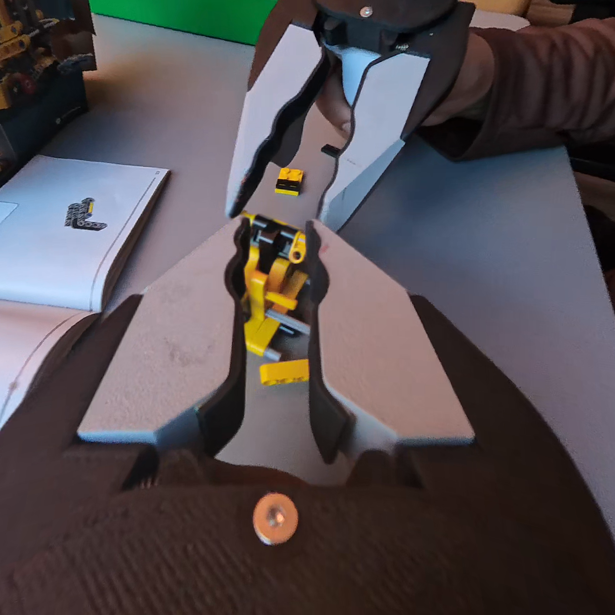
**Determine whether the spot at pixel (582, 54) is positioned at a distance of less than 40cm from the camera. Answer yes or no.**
yes

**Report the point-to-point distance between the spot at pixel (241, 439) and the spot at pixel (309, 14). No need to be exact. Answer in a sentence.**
I'd say 21cm.

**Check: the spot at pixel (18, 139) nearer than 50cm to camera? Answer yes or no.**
yes

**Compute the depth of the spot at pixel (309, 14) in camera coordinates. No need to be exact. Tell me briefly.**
Depth: 17cm.

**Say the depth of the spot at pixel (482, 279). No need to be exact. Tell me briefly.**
Depth: 23cm.

